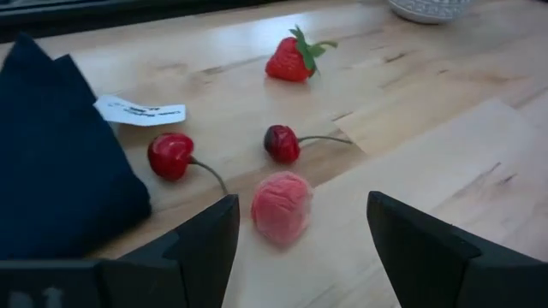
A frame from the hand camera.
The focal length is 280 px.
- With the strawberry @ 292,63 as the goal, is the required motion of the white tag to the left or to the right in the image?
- Right.
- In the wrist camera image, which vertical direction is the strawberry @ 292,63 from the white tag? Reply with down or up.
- Up.
